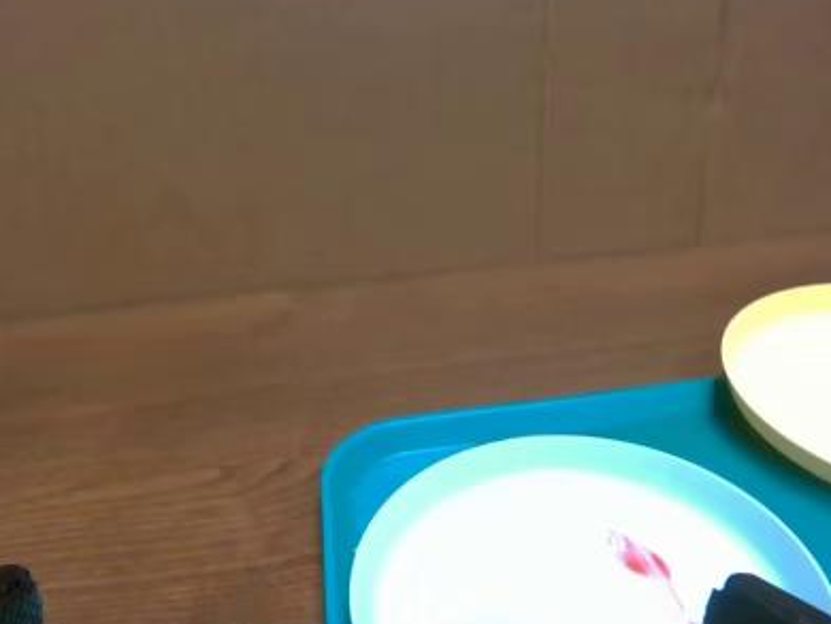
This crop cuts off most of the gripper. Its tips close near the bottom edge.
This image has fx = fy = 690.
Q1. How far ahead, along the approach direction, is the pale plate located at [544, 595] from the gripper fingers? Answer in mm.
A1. roughly 148 mm

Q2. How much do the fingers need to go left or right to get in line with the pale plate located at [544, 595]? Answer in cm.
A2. right: 7 cm

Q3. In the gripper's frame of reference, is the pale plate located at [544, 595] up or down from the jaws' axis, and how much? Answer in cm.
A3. down: 15 cm

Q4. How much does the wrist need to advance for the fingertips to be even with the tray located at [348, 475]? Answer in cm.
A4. roughly 24 cm

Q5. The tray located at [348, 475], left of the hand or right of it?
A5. left

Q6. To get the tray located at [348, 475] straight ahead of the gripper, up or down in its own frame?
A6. down

